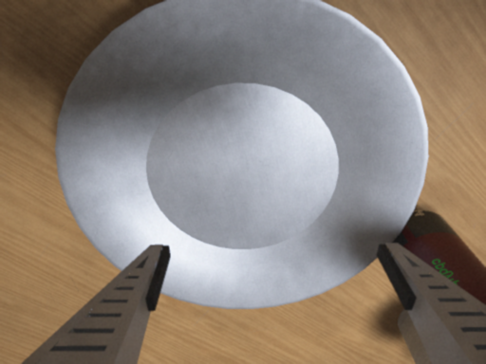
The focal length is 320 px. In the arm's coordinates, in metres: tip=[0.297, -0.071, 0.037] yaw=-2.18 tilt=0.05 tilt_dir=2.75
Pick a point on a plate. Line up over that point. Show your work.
Plate: pixel (243, 148)
Spot straight below the gripper: (258, 127)
Error right in the picture ~ -0.010 m
Error up in the picture ~ -0.015 m
Picture right, in the arm's axes = (cos(yaw), sin(yaw)) = (cos(-2.18), sin(-2.18)) = (-0.572, -0.820)
Picture up, in the arm's axes = (-sin(yaw), cos(yaw)) = (0.820, -0.572)
Move = error right * picture right + error up * picture up = -0.010 * (-0.572, -0.820) + (-0.015) * (0.820, -0.572) = (-0.007, 0.017) m
Goal = tip + move = (0.297, -0.071) + (-0.007, 0.017) = (0.290, -0.054) m
Distance to move = sqrt((-0.007)**2 + 0.017**2) = 0.018 m
Lined up already (within 0.02 m)? 0.018 < 0.02, so yes
